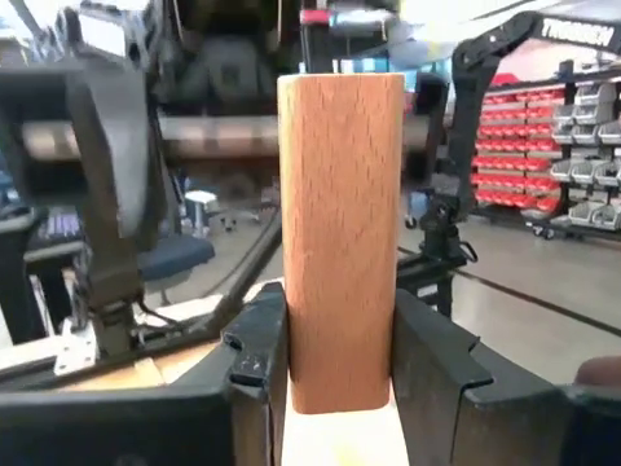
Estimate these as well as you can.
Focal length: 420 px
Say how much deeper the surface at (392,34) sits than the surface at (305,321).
Roughly 4.958 m.
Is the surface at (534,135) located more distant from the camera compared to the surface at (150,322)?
Yes.
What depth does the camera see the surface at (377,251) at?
Roughly 0.085 m.
